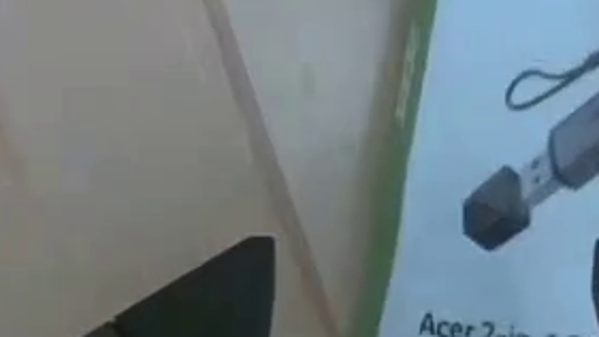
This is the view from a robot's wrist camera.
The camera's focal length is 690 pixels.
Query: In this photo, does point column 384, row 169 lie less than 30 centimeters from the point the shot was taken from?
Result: Yes.
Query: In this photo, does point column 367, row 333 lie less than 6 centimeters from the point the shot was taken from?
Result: No.
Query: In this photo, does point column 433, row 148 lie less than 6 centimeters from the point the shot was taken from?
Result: No.
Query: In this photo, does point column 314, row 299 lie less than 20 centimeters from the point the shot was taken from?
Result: Yes.
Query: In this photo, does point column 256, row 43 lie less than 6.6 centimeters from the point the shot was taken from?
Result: No.
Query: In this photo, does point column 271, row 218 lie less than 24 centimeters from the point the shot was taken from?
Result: Yes.
